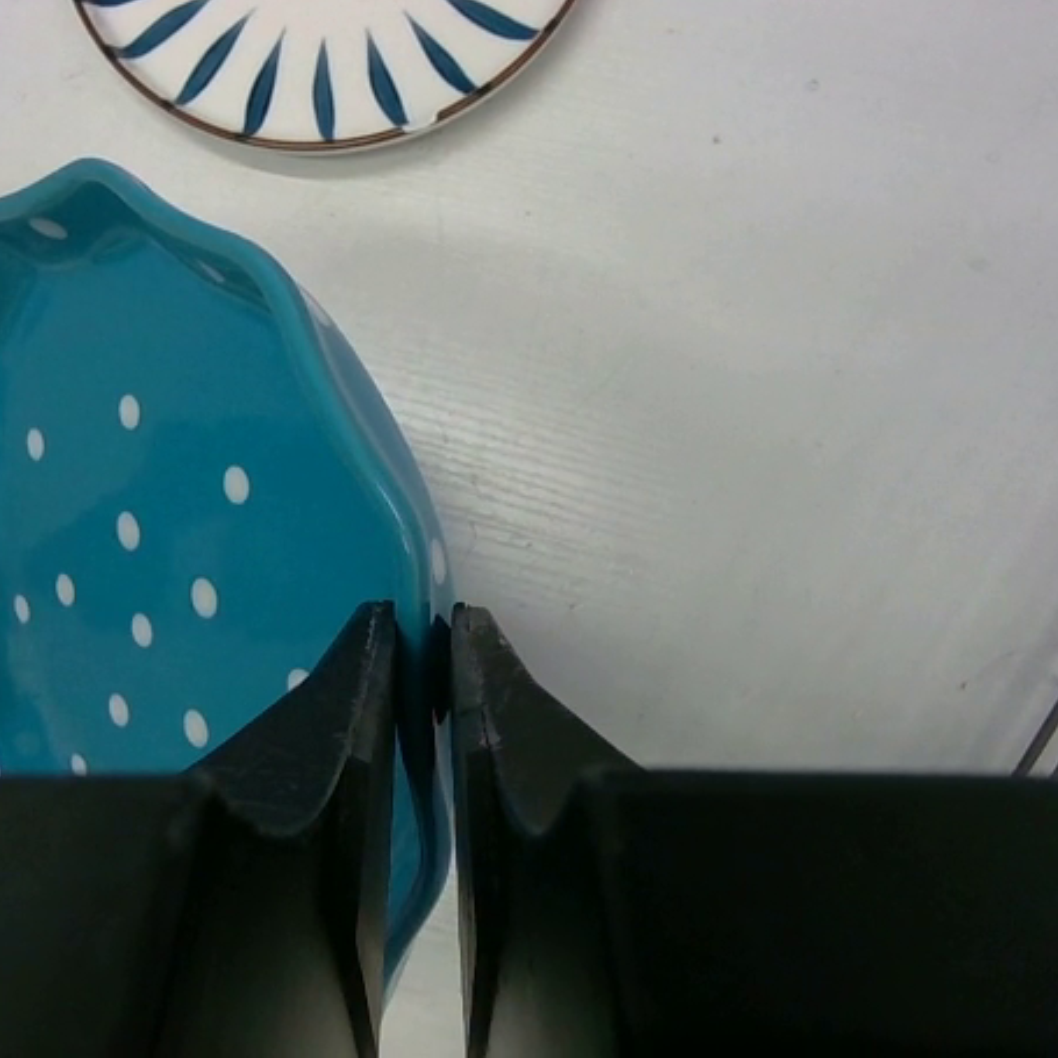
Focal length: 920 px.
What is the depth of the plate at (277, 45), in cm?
33.6
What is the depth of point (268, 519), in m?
0.170
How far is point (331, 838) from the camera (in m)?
0.067
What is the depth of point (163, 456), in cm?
18.7
